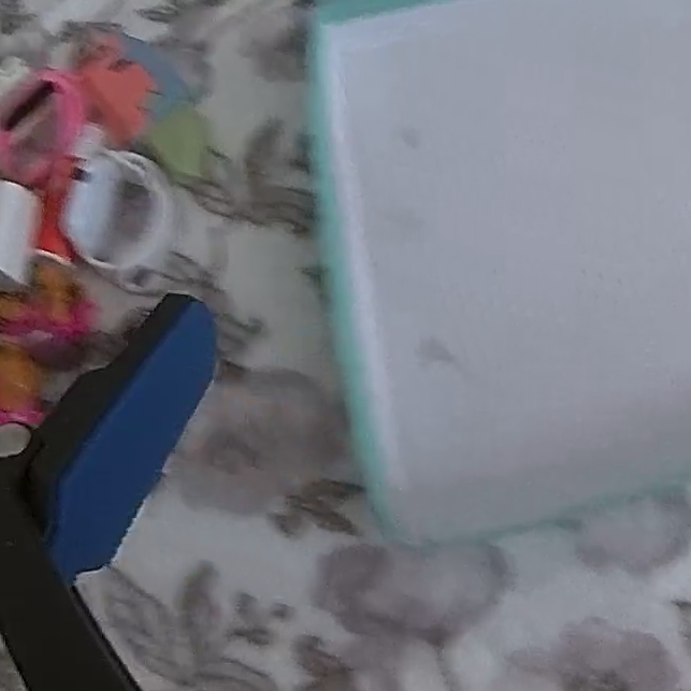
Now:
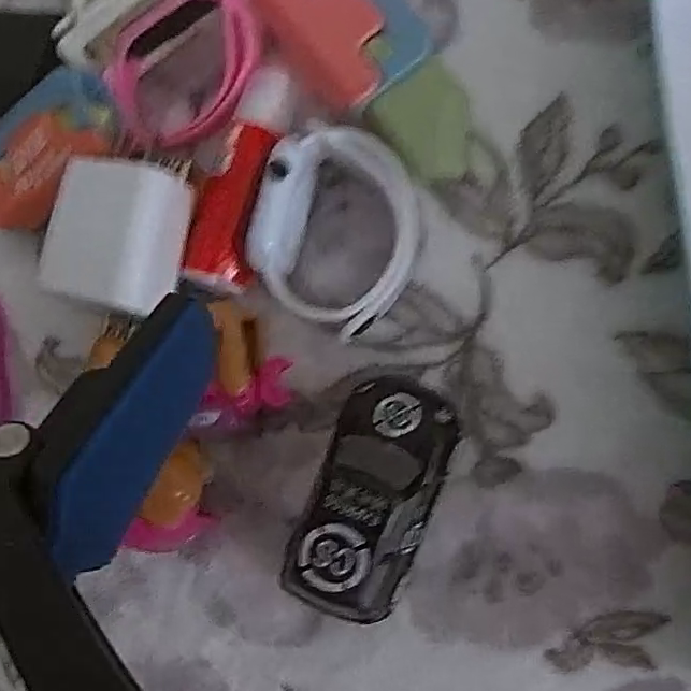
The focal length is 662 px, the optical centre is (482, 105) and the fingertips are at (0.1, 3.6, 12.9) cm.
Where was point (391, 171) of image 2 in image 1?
[156, 177]
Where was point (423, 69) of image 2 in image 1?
[177, 110]
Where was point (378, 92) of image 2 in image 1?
[148, 128]
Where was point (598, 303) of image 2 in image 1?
[292, 251]
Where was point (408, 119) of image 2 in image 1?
[165, 142]
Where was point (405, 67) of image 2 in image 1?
[166, 110]
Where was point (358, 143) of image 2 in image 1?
[135, 161]
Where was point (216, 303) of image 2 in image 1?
[47, 266]
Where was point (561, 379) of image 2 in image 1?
[267, 305]
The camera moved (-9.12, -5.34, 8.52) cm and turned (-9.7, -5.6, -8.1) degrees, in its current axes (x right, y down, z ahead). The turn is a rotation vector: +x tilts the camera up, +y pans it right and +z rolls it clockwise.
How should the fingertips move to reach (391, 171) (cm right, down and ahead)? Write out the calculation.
Match in image 1: (156, 177)
Lens distortion: too large to triangulate
Depth by eye ≈ 19.2 cm
Right of the camera = (x - centre x) × depth / focal length = (391 - 482) × 19.2 / 662 = -2.6 cm
Down from the camera = (y - centre y) × depth / focal length = (171 - 105) × 19.2 / 662 = 1.9 cm
Offset = (right, down, depth) - fingertips = (-2.6, 1.9, 19.2) - (0.1, 3.6, 12.9) = (-2.7, -1.7, 6.3) cm
Would the fingertips close on that exact spot? no
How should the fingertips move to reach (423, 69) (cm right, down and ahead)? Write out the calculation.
Match in image 1: (177, 110)
Lens distortion: too large to triangulate
Depth by eye ≈ 21.3 cm
Right of the camera = (x - centre x) × depth / focal length = (423 - 482) × 21.3 / 662 = -1.9 cm
Down from the camera = (y - centre y) × depth / focal length = (69 - 105) × 21.3 / 662 = -1.2 cm
Offset = (right, down, depth) - fingertips = (-1.9, -1.2, 21.3) - (0.1, 3.6, 12.9) = (-2.0, -4.8, 8.4) cm
Would the fingertips close on that exact spot? no
